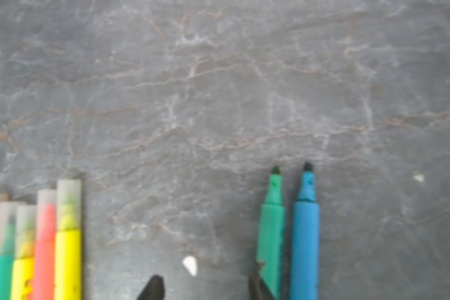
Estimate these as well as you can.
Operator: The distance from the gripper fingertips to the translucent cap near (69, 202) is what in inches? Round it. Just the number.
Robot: 5
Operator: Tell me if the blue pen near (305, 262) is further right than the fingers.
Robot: Yes
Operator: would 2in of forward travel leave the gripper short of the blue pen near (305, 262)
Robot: No
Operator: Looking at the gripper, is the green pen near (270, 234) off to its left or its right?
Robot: right
